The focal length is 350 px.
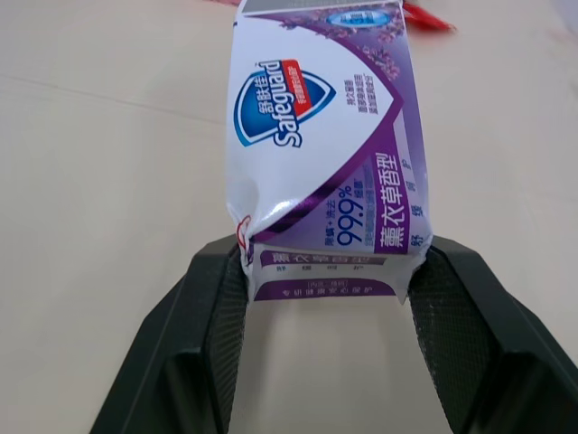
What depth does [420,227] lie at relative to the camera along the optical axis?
0.254 ft

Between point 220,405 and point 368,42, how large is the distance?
0.099m

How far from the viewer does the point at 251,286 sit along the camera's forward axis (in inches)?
3.50

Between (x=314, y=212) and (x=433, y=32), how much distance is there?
27.5 centimetres

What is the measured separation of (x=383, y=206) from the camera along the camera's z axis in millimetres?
77

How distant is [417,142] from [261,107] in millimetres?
41

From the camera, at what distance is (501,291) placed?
6.7cm

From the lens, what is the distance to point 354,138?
0.084 meters

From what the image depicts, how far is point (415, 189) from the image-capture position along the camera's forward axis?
81 mm

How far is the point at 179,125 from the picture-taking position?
7.14 inches

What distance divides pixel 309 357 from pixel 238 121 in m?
0.070

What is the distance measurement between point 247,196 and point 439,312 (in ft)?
0.164

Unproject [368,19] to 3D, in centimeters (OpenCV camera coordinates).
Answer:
(2.3, -6.0, 10.5)

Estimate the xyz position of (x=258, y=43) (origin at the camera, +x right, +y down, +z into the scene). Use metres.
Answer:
(-0.009, -0.051, 0.101)

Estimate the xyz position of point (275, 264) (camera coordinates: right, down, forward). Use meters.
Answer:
(-0.004, 0.011, 0.082)

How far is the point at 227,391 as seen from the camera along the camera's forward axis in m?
0.072

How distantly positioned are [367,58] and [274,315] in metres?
0.081

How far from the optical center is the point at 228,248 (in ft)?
0.279
